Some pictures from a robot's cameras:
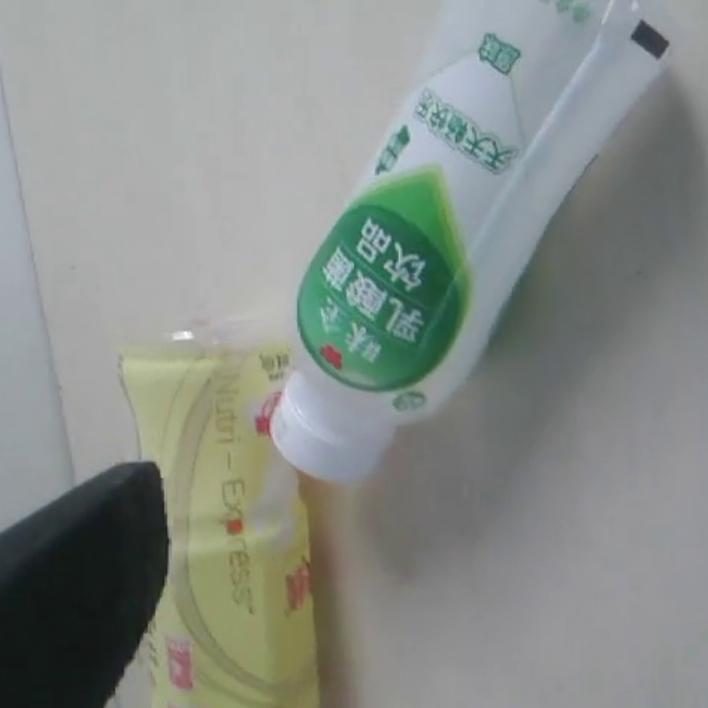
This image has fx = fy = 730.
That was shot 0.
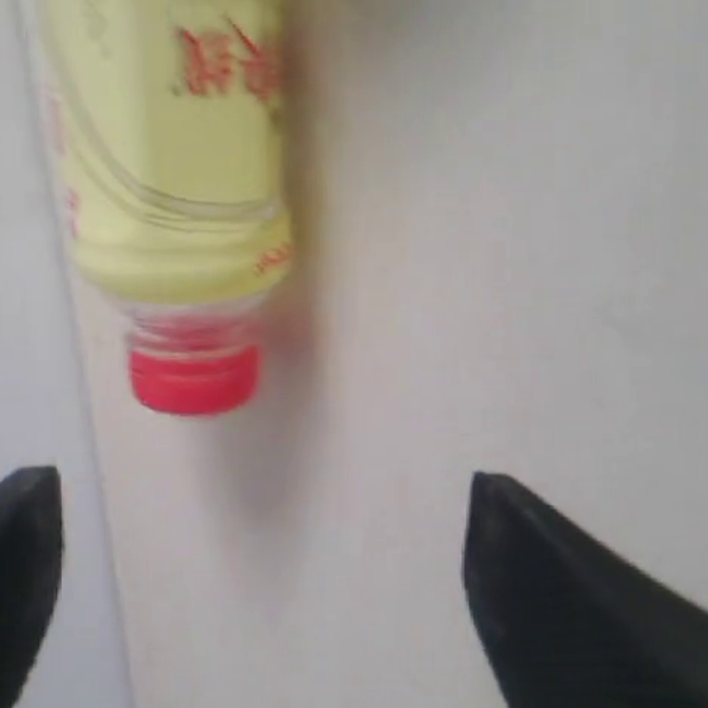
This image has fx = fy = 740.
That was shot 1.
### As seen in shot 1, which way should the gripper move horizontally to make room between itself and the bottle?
Right.

